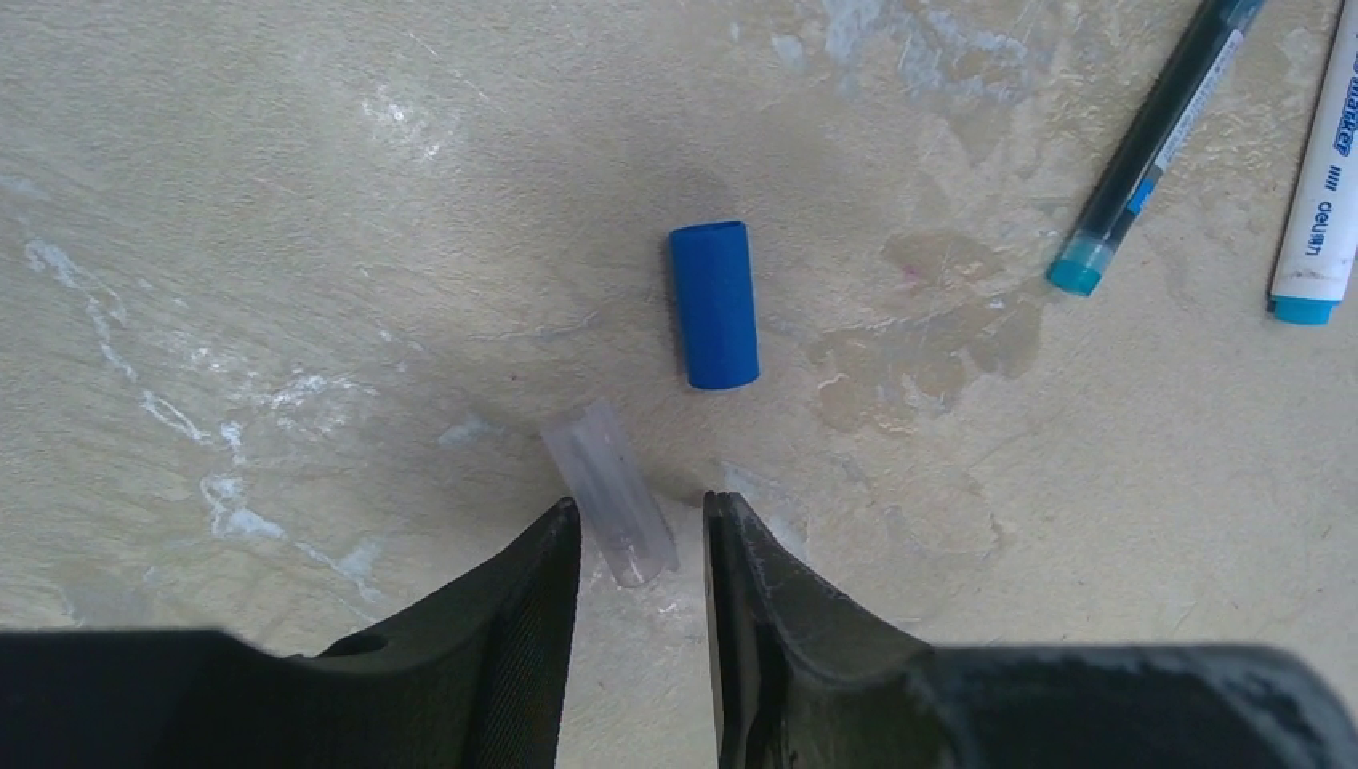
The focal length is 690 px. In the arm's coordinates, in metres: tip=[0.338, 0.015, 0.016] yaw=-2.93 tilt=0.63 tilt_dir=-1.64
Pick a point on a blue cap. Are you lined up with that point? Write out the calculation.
Blue cap: at (710, 247)
Spot straight below the gripper: (648, 494)
Gap right in the picture ≈ 0.009 m
Gap up in the picture ≈ 0.054 m
Picture right, in the arm's axes = (cos(yaw), sin(yaw)) = (cos(-2.93), sin(-2.93)) = (-0.978, -0.210)
Picture up, in the arm's axes = (-sin(yaw), cos(yaw)) = (0.210, -0.978)
Move = gap right × picture right + gap up × picture up = 0.009 × (-0.978, -0.210) + 0.054 × (0.210, -0.978) = (0.003, -0.055) m
Goal = tip + move = (0.338, 0.015) + (0.003, -0.055) = (0.341, -0.040) m
Length of the move = √(0.003² + (-0.055)²) = 0.055 m
Lined up (within 0.02 m)? 0.055 ≥ 0.02, so no
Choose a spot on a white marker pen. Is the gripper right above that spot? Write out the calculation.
White marker pen: at (1309, 279)
Spot straight below the gripper: (648, 494)
Gap right in the picture ≈ 0.159 m
Gap up in the picture ≈ 0.049 m
Picture right, in the arm's axes = (cos(yaw), sin(yaw)) = (cos(-2.93), sin(-2.93)) = (-0.978, -0.210)
Picture up, in the arm's axes = (-sin(yaw), cos(yaw)) = (0.210, -0.978)
Move = gap right × picture right + gap up × picture up = 0.159 × (-0.978, -0.210) + 0.049 × (0.210, -0.978) = (-0.145, -0.081) m
Goal = tip + move = (0.338, 0.015) + (-0.145, -0.081) = (0.193, -0.066) m
Length of the move = √((-0.145)² + (-0.081)²) = 0.166 m
Lined up (within 0.02 m)? 0.166 ≥ 0.02, so no
